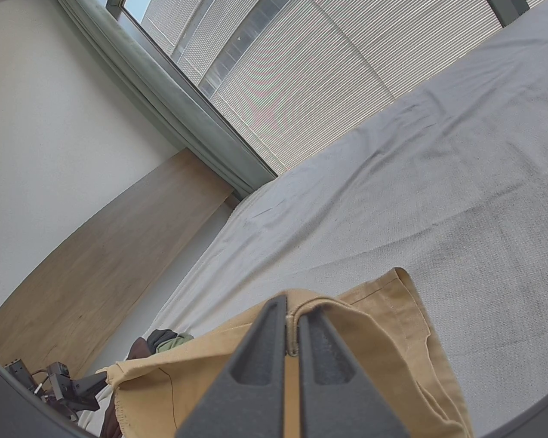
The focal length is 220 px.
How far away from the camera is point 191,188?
117.0cm

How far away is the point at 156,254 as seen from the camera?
948 millimetres

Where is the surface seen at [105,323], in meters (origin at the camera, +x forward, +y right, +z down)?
(0.720, -0.646, 0.422)

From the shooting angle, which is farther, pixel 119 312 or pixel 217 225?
pixel 217 225

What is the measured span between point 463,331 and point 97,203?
1224mm

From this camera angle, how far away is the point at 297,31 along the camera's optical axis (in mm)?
726

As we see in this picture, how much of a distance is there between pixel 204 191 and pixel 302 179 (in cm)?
65.1

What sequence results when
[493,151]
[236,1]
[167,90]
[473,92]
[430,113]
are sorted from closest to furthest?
[493,151], [473,92], [430,113], [236,1], [167,90]

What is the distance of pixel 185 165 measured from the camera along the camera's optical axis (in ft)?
3.930

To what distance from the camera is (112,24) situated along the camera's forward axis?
2.671ft

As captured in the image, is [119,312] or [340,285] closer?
[340,285]

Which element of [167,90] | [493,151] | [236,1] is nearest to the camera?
[493,151]

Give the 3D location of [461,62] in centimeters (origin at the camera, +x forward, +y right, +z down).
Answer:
(42.1, 56.3, -44.8)

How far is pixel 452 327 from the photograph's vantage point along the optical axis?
14.4 centimetres

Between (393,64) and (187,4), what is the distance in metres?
1.067

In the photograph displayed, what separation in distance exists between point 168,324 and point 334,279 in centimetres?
60.1

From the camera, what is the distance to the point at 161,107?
3.504ft

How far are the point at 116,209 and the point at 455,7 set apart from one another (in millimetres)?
1610

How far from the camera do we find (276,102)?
3.174 ft

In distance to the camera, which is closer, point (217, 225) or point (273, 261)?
point (273, 261)

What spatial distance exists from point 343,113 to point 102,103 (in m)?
1.351

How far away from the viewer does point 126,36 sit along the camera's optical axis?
2.815 feet

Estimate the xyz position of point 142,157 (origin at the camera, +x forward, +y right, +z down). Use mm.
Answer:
(1100, -733, -314)
